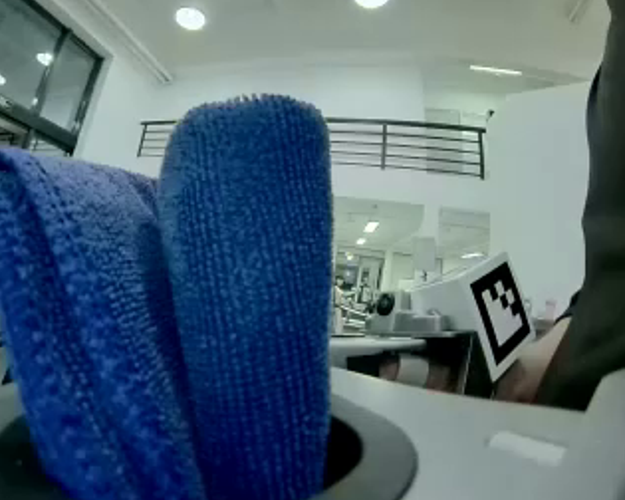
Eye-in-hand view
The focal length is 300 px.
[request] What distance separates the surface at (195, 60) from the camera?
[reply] roughly 499.4 cm
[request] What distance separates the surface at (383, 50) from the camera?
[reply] roughly 466.8 cm
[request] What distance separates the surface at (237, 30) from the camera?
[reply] roughly 452.2 cm
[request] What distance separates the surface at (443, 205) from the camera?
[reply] roughly 431.1 cm
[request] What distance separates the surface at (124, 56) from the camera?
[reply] roughly 387.2 cm
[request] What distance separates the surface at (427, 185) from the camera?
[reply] roughly 434.2 cm
